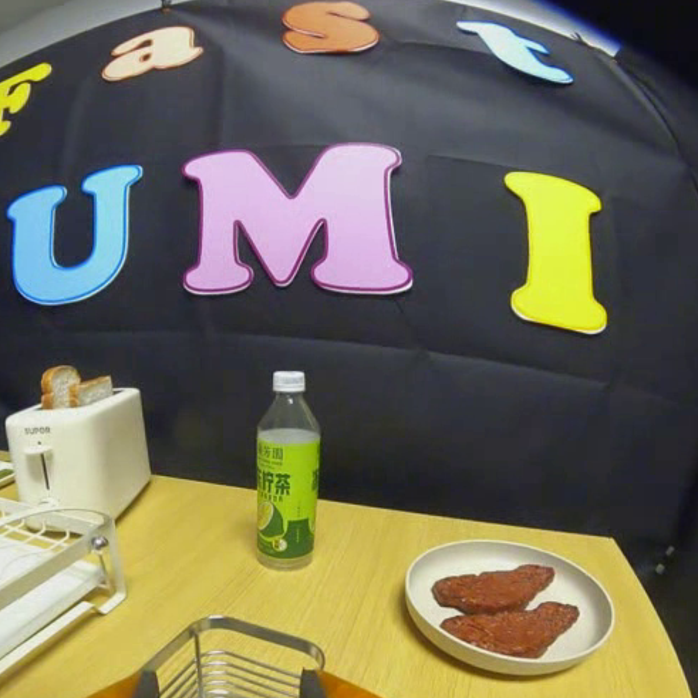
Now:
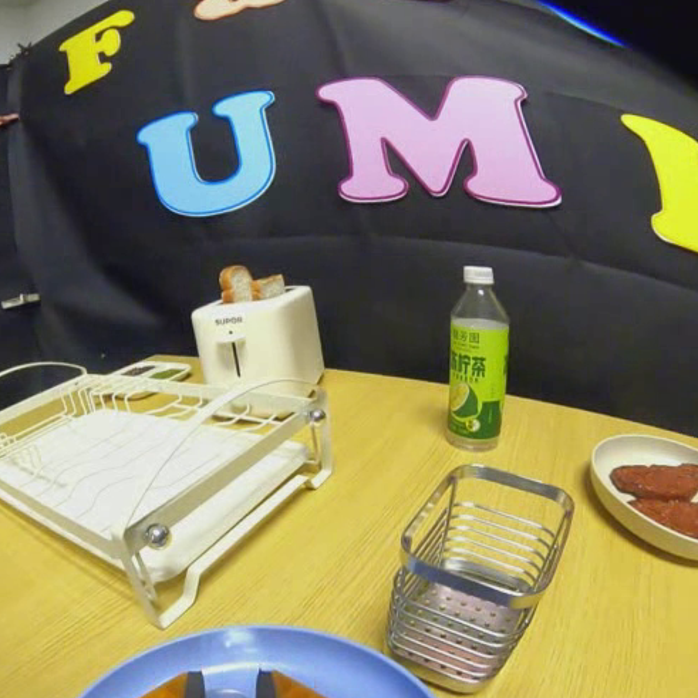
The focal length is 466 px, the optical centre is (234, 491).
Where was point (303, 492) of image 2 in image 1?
[90, 617]
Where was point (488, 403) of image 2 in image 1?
[295, 521]
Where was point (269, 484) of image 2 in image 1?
[57, 606]
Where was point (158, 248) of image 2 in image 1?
[7, 334]
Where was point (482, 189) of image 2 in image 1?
[329, 277]
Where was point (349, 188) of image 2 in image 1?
[193, 278]
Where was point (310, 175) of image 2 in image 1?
[159, 263]
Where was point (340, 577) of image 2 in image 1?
out of view
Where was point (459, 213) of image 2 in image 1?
[302, 305]
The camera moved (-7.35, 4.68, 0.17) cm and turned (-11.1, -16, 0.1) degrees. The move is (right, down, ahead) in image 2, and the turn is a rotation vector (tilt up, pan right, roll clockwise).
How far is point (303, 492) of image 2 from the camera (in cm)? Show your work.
In image 1: (90, 617)
Lens distortion: too large to triangulate
Depth by eye ≈ 41.0 cm
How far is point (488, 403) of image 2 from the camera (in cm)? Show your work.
In image 1: (295, 521)
Lens distortion: too large to triangulate
Depth by eye ≈ 39.1 cm
